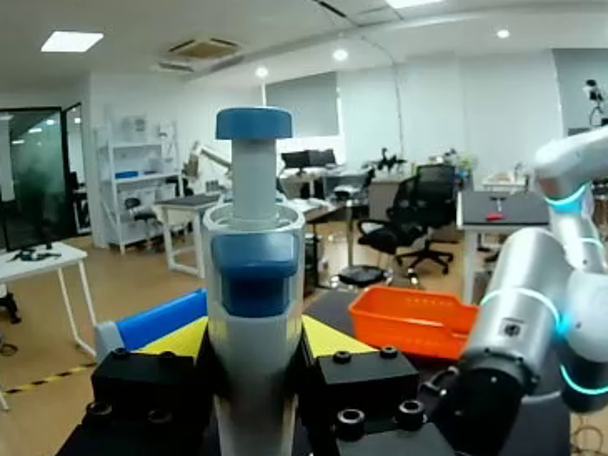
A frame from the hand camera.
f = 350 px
- depth to the spot at 9,411: 1.18 m
- depth of the pipette @ 252,272: 0.07 m
- the pipette @ 252,272–the spot at 348,5 distance: 3.71 m
- the spot at 135,172 depth from viewpoint: 4.46 m
- range to the spot at 154,57: 3.92 m
